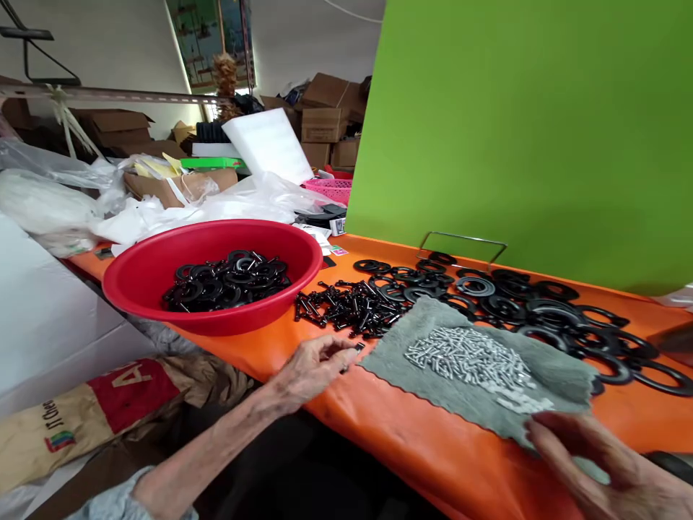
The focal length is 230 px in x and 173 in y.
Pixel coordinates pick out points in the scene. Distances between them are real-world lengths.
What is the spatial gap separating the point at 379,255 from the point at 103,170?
89.5cm

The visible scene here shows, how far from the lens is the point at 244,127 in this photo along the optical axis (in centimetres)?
63.3

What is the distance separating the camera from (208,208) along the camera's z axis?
1.926ft

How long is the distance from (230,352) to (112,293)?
0.206 m

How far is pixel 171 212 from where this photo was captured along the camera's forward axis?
1.860 feet

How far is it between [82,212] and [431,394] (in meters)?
0.843

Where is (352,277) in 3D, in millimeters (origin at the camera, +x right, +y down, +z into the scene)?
(9, 49, 517)

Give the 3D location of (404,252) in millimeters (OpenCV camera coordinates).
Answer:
(141, -25, 647)

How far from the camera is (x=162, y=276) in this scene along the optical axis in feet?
1.199

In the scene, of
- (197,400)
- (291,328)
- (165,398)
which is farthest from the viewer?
(197,400)

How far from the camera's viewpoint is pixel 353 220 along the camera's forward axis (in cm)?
65.8

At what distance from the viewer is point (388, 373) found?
0.337 m

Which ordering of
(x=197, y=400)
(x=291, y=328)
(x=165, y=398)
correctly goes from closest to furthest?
(x=291, y=328) < (x=165, y=398) < (x=197, y=400)

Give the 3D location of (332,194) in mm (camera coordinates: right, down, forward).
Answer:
(-56, -323, 856)

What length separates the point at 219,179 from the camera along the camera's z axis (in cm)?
68.3

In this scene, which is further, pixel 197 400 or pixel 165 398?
pixel 197 400

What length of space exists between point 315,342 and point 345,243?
0.441 meters

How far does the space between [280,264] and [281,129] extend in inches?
27.35

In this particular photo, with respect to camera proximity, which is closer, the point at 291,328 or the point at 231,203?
the point at 291,328

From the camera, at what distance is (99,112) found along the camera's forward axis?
1336mm

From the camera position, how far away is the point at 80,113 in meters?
1.218

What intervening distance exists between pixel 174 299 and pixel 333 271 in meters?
0.341
